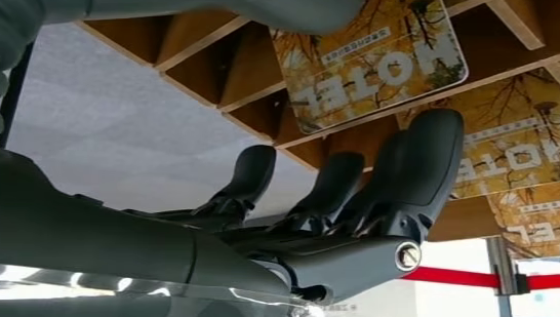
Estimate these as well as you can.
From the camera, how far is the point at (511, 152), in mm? 126 mm
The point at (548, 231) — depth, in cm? 15 cm
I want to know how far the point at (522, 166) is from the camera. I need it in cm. 12 cm
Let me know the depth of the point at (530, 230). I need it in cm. 16 cm
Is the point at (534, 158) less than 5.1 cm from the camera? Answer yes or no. No
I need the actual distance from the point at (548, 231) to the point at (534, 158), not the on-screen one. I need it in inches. 2 in
